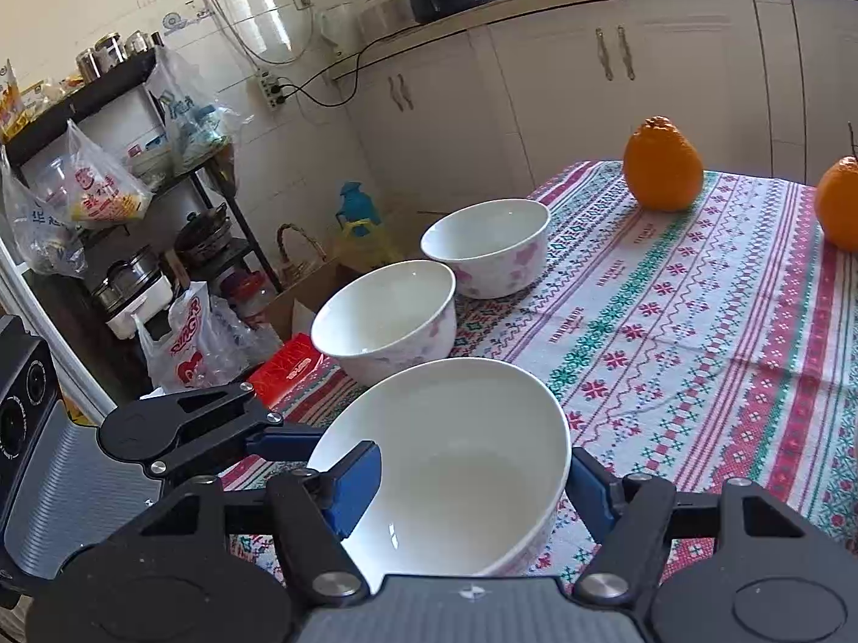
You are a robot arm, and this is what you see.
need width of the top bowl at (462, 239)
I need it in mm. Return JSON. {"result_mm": 81}
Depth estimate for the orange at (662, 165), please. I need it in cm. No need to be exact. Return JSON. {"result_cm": 37}
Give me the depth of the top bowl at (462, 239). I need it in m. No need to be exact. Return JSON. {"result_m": 0.40}
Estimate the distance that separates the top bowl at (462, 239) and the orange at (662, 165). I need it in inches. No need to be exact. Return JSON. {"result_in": 8}
